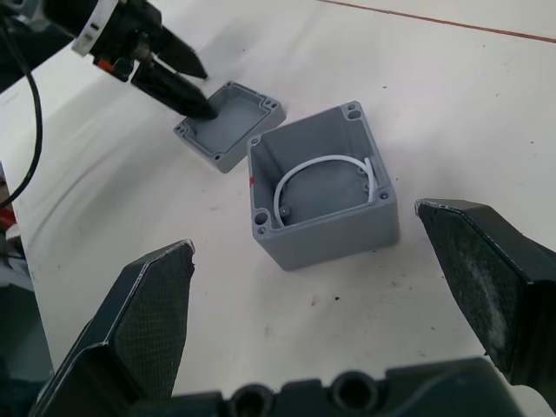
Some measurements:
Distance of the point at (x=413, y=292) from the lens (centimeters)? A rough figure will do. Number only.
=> 17
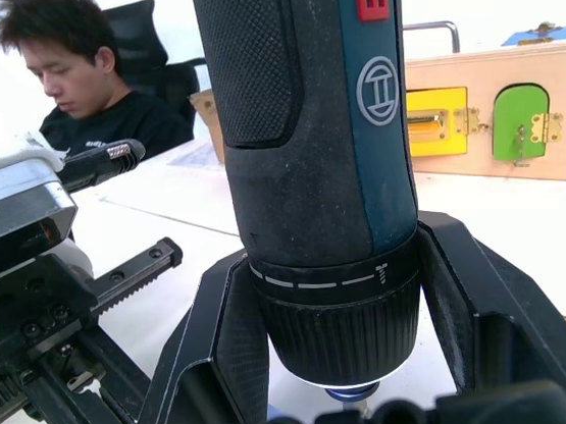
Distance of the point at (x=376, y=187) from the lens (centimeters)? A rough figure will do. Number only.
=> 7
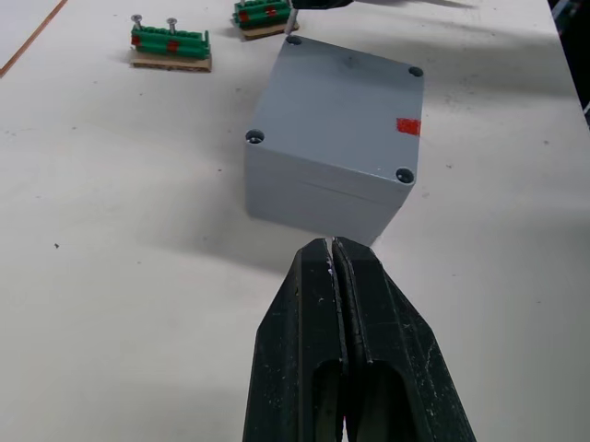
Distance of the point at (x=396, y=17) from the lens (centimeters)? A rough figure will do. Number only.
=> 29
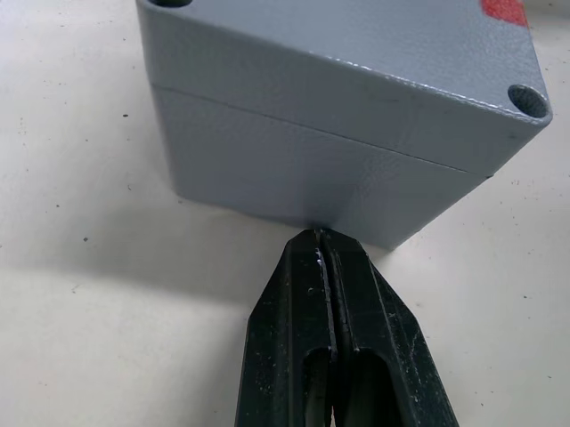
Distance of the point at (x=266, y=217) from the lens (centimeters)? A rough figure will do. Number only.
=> 10
